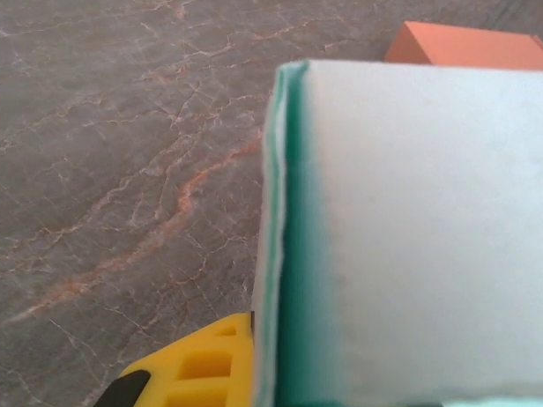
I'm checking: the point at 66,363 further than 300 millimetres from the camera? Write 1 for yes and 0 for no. 0
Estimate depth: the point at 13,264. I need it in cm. I'd estimate 16.3 centimetres.
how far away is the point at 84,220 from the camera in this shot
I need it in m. About 0.183 metres from the camera.
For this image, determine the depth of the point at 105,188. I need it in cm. Roughly 19.6 centimetres.
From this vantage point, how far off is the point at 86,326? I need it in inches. Depth: 6.1 inches.
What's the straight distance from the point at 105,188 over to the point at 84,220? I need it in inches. I'd say 0.9 inches.
